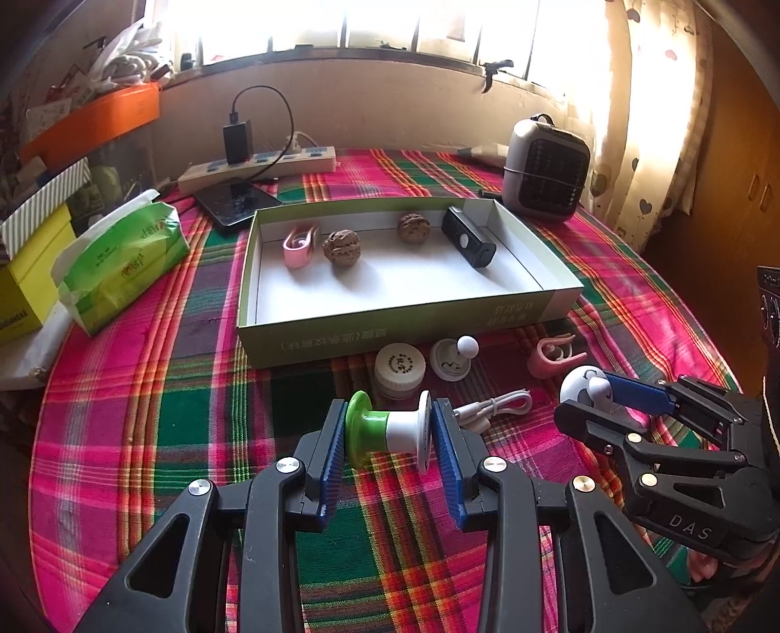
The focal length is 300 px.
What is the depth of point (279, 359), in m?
0.163
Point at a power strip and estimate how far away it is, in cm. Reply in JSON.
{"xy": [259, 166], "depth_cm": 36.2}
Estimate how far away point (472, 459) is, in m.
0.081
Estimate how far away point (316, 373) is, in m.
0.169
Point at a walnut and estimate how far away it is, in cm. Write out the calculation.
Location: (342, 247)
Endpoints: (323, 253), (361, 245)
Span in pixels = sqrt((361 - 323)**2 + (253 - 245)**2) = 39 px
Actual span ~ 2.9 cm
Depth = focal length * actual span / span in pixels = 300 * 2.9 / 39 = 22.3 cm
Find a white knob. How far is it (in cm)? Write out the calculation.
Location: (454, 358)
Endpoints: (430, 363), (475, 356)
Span in pixels = sqrt((475 - 430)**2 + (363 - 356)**2) = 46 px
Actual span ~ 2.6 cm
Depth = focal length * actual span / span in pixels = 300 * 2.6 / 46 = 17.0 cm
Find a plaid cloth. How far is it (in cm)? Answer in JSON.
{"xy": [146, 414], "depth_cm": 13.4}
